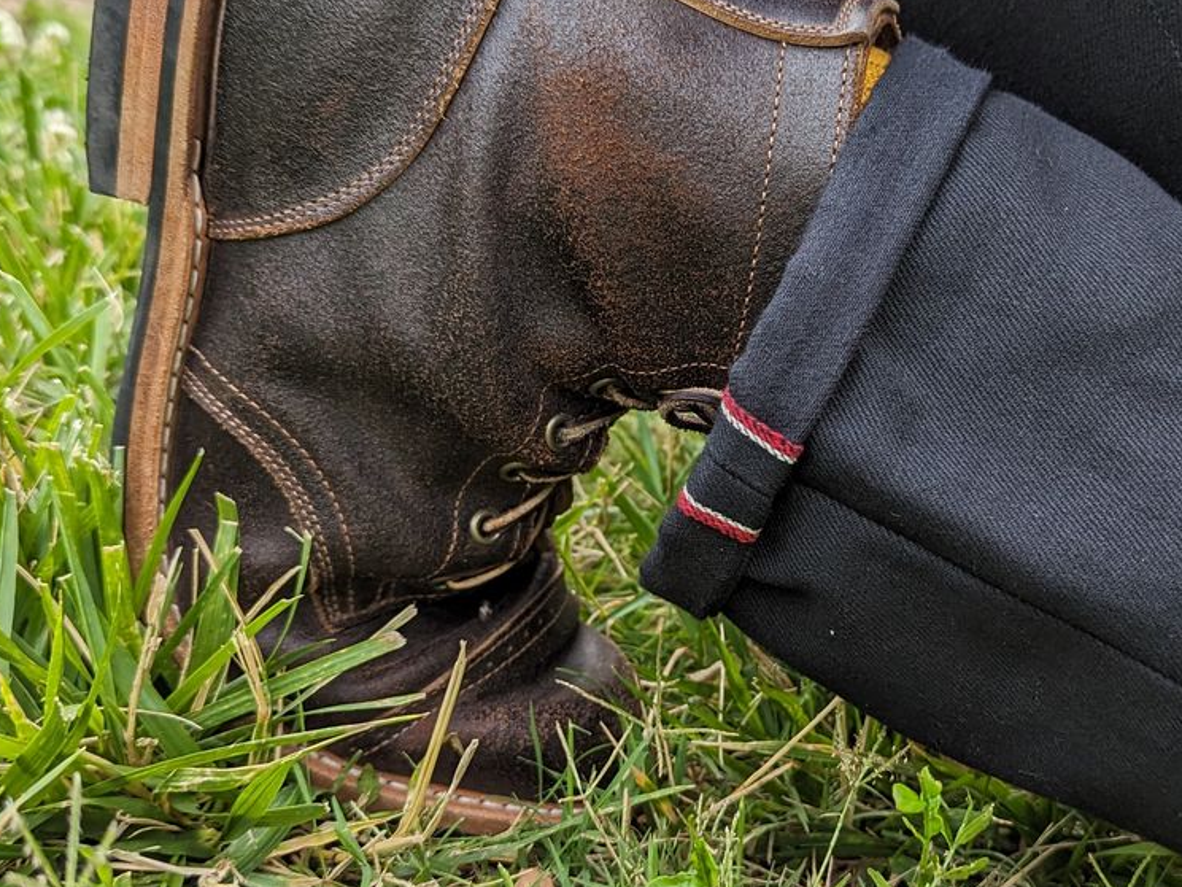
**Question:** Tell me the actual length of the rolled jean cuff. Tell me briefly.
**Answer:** Best guess, 15.9 cm.

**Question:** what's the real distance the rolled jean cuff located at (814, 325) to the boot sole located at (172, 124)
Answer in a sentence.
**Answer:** I'd say 17.8 cm.

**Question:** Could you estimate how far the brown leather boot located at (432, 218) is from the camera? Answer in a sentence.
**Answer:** It's 60.7 cm away.

